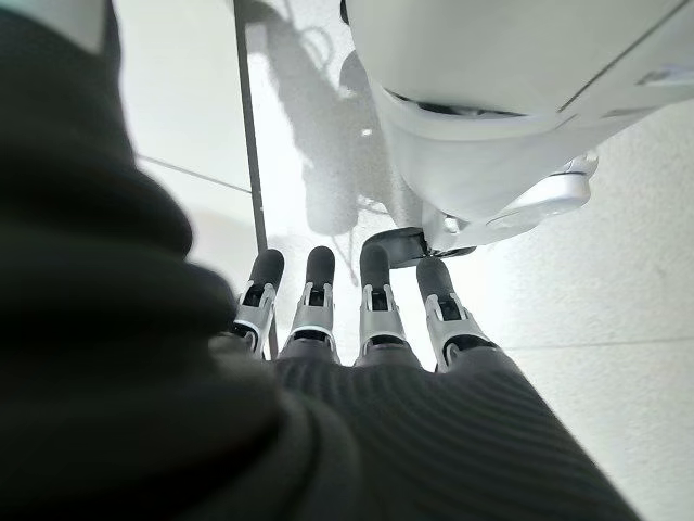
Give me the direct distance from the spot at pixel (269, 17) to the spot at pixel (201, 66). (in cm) I get 27.2 cm.
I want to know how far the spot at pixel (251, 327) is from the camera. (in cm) Depth: 10.0 cm.
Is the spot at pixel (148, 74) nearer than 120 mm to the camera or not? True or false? false
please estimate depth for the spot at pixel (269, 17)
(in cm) Around 56.0 cm.
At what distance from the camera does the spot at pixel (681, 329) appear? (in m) I'd say 0.444 m.
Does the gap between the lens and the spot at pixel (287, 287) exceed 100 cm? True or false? false
